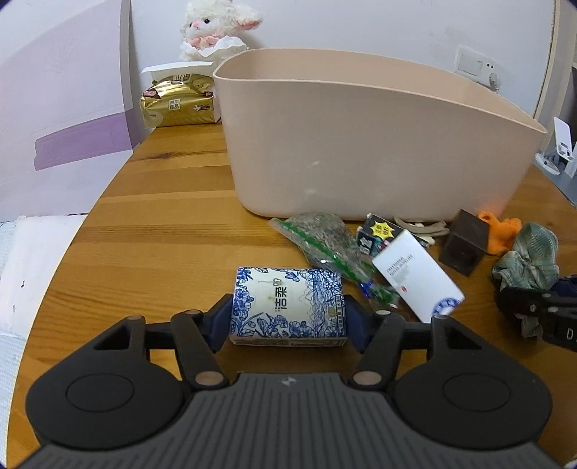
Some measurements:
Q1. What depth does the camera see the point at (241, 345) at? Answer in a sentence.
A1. That's 5.8 in.

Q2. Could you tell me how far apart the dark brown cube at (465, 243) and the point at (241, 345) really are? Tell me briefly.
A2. ~6.8 in

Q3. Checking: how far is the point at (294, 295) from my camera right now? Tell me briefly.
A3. Around 5.3 in.

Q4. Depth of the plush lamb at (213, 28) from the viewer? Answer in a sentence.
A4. That's 14.4 in.

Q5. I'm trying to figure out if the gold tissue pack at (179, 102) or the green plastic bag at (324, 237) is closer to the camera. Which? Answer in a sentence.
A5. I'd say the green plastic bag.

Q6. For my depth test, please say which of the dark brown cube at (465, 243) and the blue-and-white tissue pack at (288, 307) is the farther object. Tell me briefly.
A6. The dark brown cube.

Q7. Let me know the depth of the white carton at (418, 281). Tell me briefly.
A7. 5.8 in, roughly.

